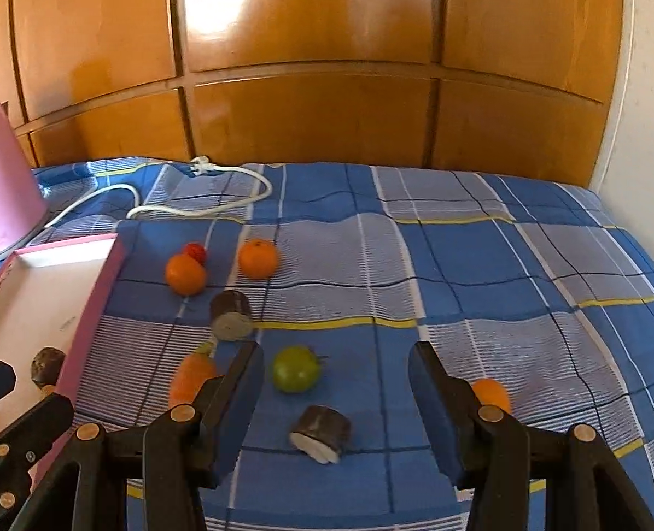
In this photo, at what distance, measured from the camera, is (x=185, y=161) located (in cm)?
50.2

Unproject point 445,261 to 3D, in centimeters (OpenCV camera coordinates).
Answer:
(12.0, -0.4, 32.5)

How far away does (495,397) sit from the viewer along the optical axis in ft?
0.582

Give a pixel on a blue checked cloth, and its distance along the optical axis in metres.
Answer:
(507, 270), 0.309 metres

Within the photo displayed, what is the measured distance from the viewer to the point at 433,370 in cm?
9.3

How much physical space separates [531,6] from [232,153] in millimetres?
538

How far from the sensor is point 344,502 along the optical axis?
6.12 inches

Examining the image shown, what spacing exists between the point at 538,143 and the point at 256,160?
0.490 meters

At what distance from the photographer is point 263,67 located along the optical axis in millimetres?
417

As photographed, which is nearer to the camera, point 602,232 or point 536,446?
point 536,446

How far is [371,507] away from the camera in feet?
0.498

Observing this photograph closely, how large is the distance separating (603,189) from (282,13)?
66.1 centimetres

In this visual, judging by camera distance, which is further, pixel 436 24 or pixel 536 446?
pixel 436 24

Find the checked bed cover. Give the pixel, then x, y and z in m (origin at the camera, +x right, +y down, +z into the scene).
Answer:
(535,292), at (0.203, 0.028, 0.283)

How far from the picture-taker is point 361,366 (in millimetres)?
233

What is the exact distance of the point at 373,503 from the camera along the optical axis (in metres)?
0.154

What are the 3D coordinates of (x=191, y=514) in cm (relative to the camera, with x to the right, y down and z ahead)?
(-2.5, 4.5, 4.5)

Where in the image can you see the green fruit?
(294, 369)

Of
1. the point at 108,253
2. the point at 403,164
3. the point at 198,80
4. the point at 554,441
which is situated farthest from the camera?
the point at 403,164

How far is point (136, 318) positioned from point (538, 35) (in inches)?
25.68
